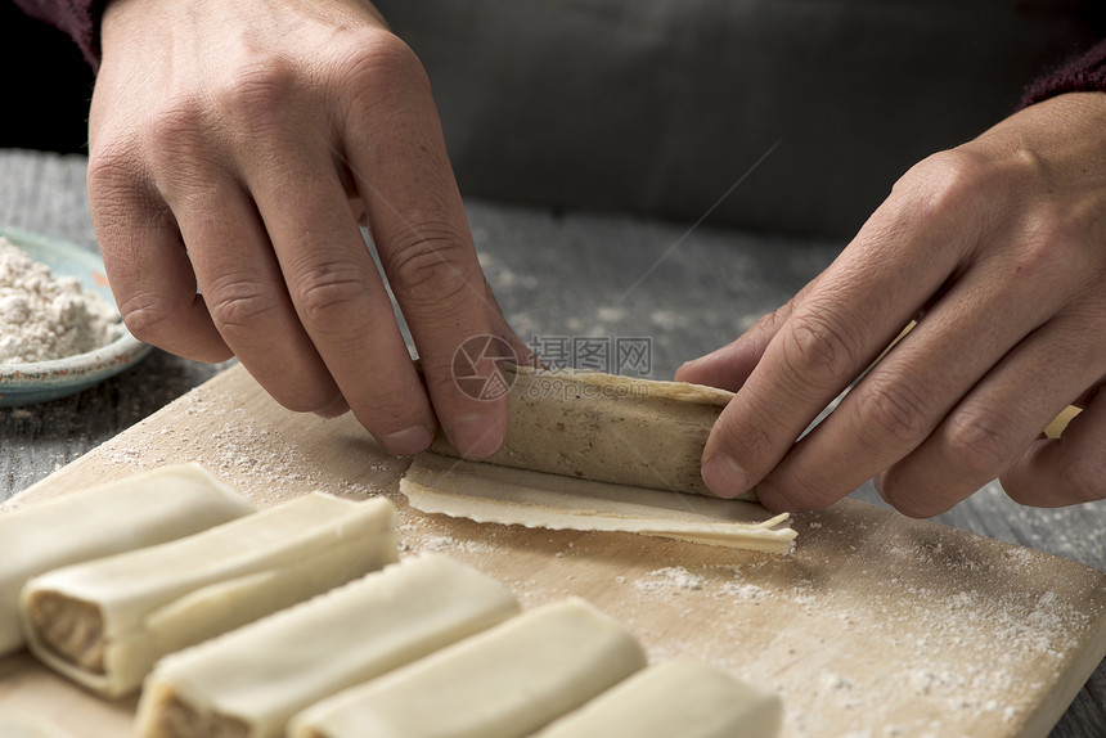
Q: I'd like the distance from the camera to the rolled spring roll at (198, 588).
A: 29.6 cm
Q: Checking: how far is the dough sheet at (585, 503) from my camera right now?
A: 36.4 cm
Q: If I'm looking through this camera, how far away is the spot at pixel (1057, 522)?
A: 42.1 cm
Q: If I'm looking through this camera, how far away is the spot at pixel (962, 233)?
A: 33.3 cm
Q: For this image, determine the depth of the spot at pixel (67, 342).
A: 39.8 cm
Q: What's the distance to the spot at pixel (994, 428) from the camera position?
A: 33.4 cm
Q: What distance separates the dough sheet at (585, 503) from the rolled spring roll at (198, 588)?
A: 10.3 cm
